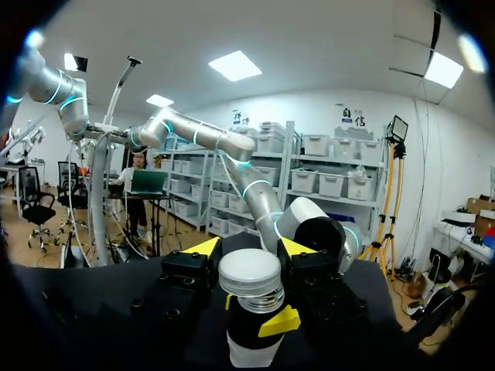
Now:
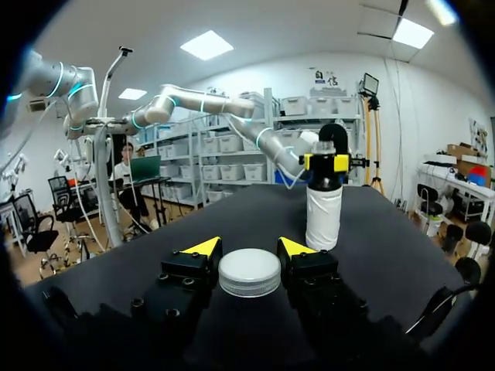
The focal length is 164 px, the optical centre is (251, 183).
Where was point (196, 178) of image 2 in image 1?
[204, 200]
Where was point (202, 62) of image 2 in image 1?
[230, 83]
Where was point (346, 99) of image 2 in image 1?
[372, 143]
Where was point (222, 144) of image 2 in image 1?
hidden
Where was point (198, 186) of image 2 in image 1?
[205, 208]
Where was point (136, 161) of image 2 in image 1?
[139, 173]
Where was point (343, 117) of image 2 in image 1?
[365, 163]
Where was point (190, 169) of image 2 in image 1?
[200, 190]
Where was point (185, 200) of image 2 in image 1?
[189, 219]
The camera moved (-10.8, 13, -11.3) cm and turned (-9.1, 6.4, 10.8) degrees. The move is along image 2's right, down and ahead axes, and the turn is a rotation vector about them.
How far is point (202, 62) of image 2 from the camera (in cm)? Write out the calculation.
Match in image 1: (230, 83)
Lens distortion: too large to triangulate
Depth ~ 223.0 cm
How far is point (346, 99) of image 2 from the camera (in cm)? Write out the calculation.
Match in image 1: (372, 143)
Lens distortion: too large to triangulate
Depth ~ 150.1 cm
